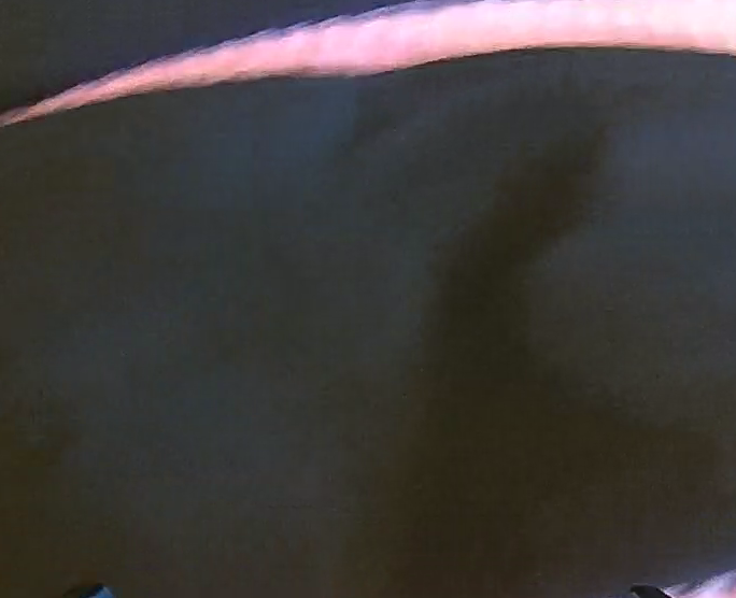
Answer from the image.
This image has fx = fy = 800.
(1) How far away from the viewer does the spot at <119, 343> sit (cm)? Round it.
Solution: Around 24 cm
(2) i need the depth for the spot at <660, 158>
I need it in cm. Round it.
Solution: Around 24 cm
(3) How far do you reckon the spot at <228, 553> is from the spot at <660, 158> (cm)? Round it.
Solution: Around 18 cm
(4) Is the spot at <269, 404> less than 15 cm from the camera?
Solution: No
(5) What depth does the camera see the spot at <228, 553> at (cm)? Round it.
Solution: Around 20 cm
